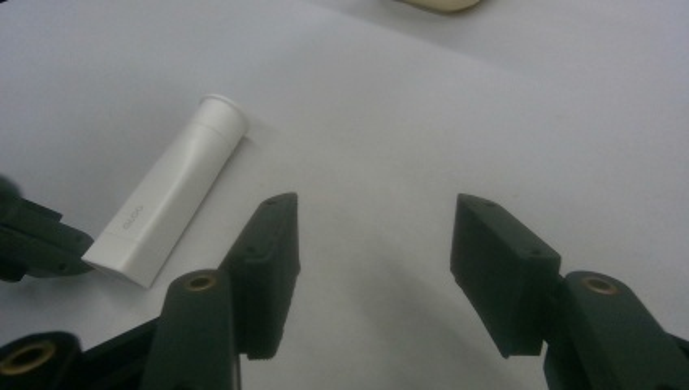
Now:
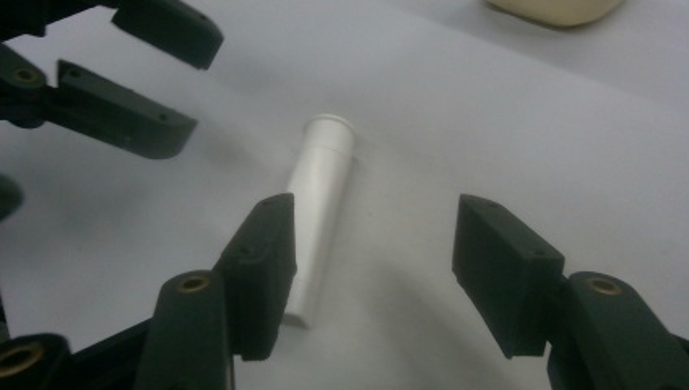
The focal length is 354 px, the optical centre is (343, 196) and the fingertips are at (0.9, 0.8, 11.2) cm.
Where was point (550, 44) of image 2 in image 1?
[439, 29]
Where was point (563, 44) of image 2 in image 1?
[450, 28]
